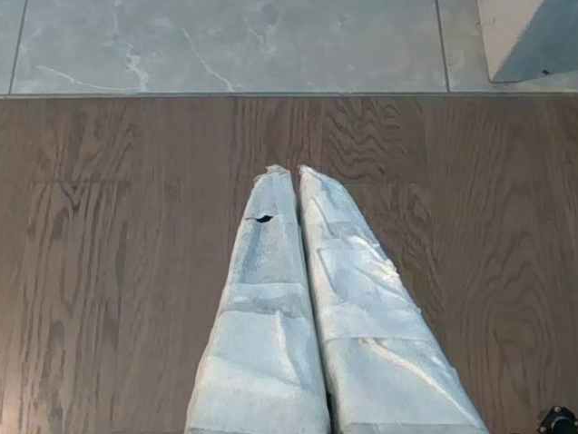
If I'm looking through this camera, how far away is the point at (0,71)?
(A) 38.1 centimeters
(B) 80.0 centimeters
(B) 80.0 centimeters
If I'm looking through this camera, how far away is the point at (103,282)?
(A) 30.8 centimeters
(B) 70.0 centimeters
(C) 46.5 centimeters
(B) 70.0 centimeters
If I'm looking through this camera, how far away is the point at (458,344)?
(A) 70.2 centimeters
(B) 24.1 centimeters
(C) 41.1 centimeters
(A) 70.2 centimeters
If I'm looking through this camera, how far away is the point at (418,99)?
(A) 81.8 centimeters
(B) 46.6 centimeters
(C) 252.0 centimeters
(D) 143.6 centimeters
(A) 81.8 centimeters
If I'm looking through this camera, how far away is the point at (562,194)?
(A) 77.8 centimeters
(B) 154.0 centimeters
(A) 77.8 centimeters
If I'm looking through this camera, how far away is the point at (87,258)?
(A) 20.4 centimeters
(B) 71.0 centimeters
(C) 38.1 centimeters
(B) 71.0 centimeters
